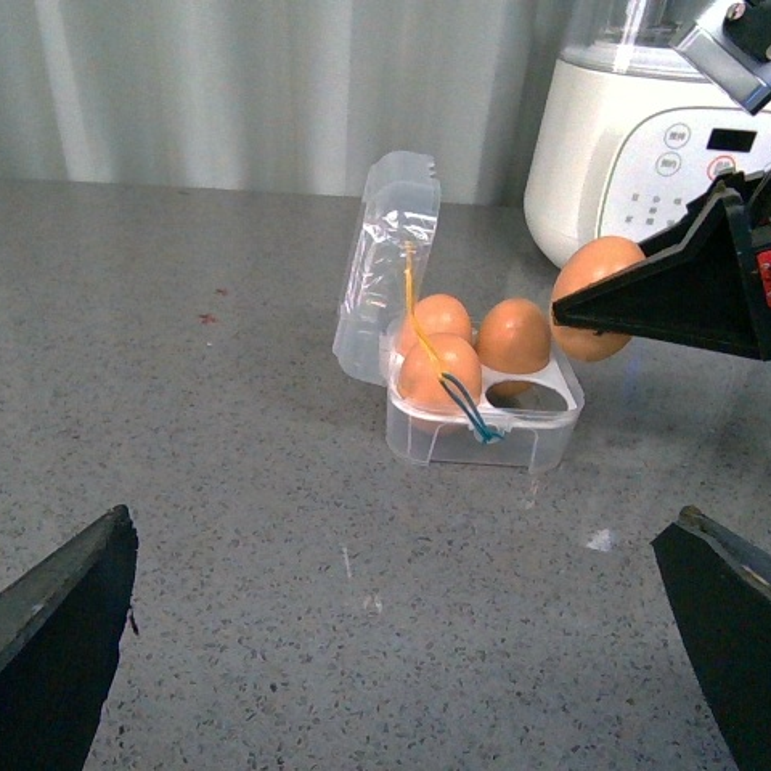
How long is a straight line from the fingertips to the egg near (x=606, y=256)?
227 millimetres.
